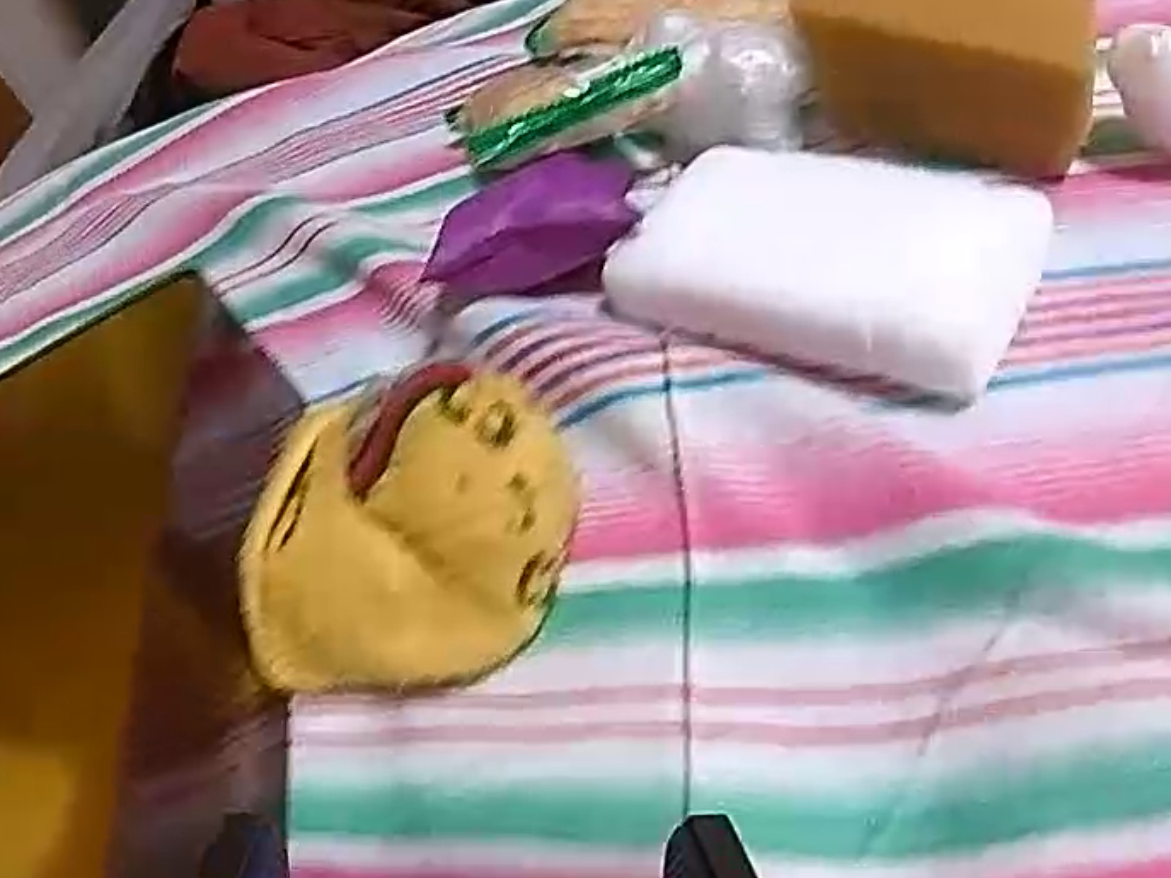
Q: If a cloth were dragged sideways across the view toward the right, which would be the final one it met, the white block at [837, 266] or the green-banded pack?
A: the white block
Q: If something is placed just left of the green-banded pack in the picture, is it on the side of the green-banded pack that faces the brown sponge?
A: no
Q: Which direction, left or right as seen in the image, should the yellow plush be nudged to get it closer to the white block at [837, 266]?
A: right
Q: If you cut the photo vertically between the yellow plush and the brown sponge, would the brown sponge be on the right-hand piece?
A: yes
